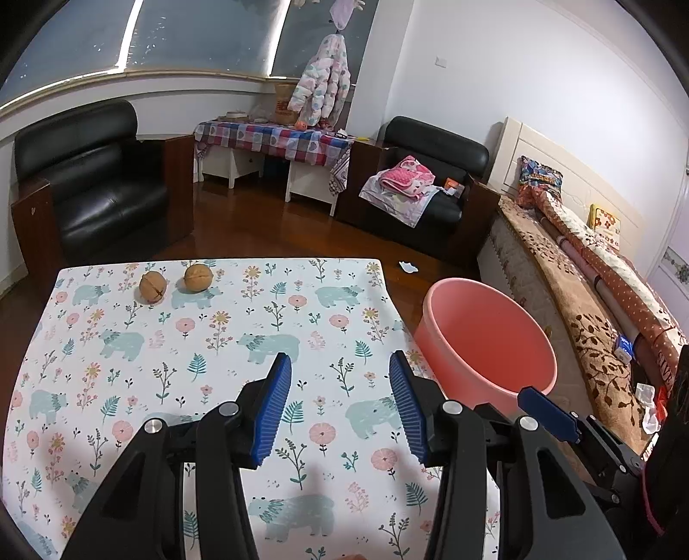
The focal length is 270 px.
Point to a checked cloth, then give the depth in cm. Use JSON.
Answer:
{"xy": [276, 138], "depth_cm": 148.9}

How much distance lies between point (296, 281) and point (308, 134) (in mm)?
1468

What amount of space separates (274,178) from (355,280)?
2124 millimetres

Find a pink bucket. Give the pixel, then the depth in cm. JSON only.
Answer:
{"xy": [487, 345], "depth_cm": 41.6}

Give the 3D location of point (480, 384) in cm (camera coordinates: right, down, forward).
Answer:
(13.9, 9.3, 23.0)

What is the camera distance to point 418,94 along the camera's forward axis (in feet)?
5.241

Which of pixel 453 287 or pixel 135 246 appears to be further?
pixel 135 246

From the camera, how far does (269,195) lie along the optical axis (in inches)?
73.02

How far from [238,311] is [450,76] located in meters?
2.256

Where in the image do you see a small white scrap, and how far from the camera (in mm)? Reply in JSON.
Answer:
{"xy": [407, 267], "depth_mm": 1416}

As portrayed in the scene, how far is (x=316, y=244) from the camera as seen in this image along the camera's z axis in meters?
1.433

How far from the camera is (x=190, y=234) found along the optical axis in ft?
4.165

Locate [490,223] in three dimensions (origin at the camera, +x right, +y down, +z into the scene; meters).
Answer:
(0.848, -0.392, 1.320)

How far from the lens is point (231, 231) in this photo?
4.525 feet

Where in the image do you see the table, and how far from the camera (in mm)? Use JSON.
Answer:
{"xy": [224, 345], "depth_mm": 251}

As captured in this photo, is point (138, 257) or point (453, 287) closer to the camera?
point (453, 287)

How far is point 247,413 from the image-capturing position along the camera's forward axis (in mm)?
76

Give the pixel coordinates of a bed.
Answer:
(578, 279)

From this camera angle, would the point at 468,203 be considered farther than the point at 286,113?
No

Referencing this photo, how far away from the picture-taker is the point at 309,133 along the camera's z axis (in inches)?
56.78

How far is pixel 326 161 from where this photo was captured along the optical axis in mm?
1507

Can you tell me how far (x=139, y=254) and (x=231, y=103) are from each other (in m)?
1.692
